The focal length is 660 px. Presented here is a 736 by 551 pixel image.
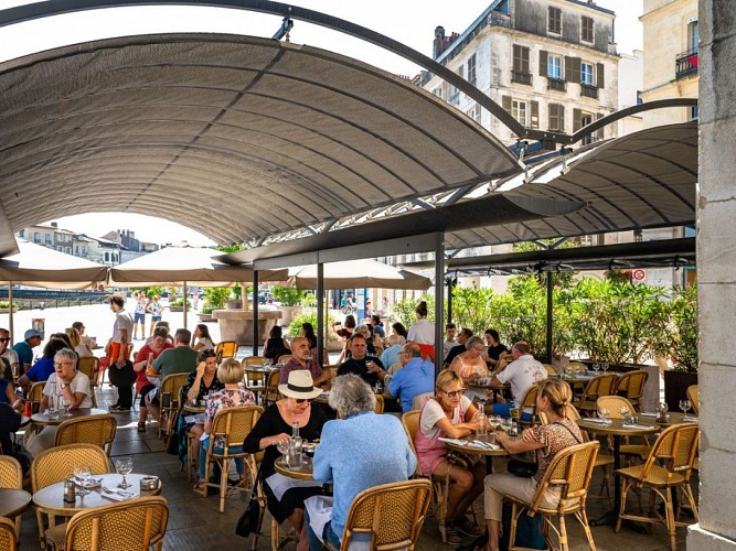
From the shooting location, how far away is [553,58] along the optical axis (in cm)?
4048

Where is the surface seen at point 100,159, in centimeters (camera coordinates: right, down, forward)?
(-461, -201, 1140)

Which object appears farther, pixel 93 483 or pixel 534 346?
pixel 534 346

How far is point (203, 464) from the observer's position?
21.6 ft

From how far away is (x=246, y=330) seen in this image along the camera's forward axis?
2233 centimetres

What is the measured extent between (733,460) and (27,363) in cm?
1025

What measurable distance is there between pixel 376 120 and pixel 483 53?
33.2 metres

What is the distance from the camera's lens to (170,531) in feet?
18.2

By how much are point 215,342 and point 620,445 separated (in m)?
17.8

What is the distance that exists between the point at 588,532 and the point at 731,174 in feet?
10.5

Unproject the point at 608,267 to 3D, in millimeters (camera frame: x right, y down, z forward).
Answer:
(4812, -166, 13375)

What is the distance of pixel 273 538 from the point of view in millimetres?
4947

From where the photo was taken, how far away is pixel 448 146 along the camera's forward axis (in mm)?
8641

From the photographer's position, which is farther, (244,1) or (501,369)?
(501,369)

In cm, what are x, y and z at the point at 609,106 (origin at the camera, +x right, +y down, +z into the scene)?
(1515, -1062, 4191)

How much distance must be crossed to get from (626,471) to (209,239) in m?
17.2

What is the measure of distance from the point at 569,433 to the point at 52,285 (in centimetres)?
1364

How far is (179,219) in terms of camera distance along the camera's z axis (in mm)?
19345

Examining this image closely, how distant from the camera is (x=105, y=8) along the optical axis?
5.22 m

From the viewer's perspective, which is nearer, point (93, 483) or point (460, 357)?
point (93, 483)

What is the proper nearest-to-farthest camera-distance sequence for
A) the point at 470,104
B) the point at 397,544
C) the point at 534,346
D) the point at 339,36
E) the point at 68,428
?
the point at 397,544 → the point at 68,428 → the point at 339,36 → the point at 534,346 → the point at 470,104

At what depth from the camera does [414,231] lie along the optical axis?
7.85 m

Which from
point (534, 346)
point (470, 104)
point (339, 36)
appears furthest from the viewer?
point (470, 104)
